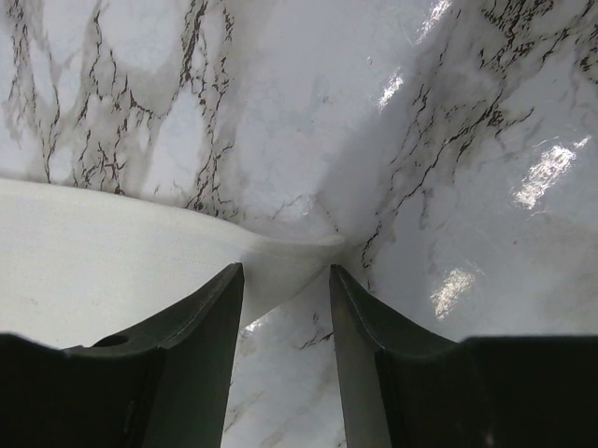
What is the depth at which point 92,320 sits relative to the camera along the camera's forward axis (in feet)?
0.630

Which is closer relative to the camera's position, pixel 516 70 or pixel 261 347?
pixel 516 70

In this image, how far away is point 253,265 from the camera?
6.22 inches

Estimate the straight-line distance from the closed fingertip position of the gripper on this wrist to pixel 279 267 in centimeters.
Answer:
0.6

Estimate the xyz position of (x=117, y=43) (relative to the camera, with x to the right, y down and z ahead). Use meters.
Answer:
(-0.082, -0.082, 0.160)

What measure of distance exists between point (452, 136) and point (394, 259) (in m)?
0.051

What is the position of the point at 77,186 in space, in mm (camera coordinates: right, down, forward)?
(-112, -21, 180)

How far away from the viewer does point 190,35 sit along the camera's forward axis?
151mm

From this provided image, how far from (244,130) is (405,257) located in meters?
0.084

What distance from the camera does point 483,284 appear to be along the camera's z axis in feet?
0.455

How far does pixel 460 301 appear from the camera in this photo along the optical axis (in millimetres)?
142

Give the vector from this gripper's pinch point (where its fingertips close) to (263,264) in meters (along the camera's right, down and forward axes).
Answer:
(-0.010, -0.003, 0.007)

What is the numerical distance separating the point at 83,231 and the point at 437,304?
0.170m

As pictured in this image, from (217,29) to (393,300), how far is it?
5.18 inches

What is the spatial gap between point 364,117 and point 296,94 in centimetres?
2.8

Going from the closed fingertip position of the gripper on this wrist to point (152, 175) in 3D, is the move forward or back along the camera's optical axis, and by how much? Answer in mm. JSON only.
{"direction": "forward", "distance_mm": 19}

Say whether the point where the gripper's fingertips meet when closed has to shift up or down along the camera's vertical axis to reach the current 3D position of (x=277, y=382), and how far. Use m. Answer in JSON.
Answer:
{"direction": "down", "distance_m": 0.053}

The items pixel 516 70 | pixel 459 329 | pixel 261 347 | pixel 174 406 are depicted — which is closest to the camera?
pixel 174 406

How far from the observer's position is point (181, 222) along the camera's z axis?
167 millimetres

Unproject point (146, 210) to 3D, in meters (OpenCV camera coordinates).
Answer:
(-0.073, -0.008, 0.170)

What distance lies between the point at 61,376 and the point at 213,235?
123mm

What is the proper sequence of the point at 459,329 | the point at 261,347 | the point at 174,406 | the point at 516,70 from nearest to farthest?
1. the point at 174,406
2. the point at 516,70
3. the point at 459,329
4. the point at 261,347

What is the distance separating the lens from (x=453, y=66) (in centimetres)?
12.8

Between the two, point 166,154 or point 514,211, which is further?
point 166,154

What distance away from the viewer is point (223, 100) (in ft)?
0.499

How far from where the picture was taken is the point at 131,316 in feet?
0.606
